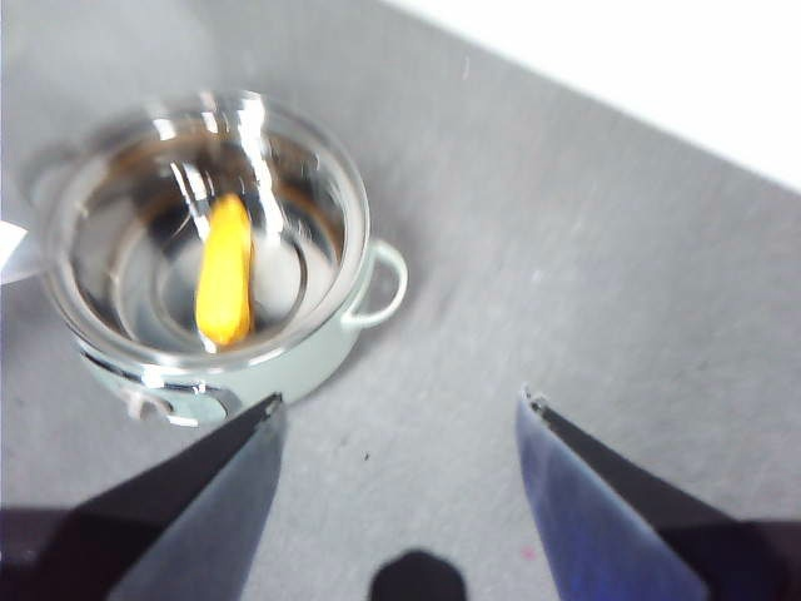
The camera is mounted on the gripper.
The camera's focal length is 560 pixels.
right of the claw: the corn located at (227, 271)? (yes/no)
no
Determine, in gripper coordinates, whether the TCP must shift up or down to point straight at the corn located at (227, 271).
down
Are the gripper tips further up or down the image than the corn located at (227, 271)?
down
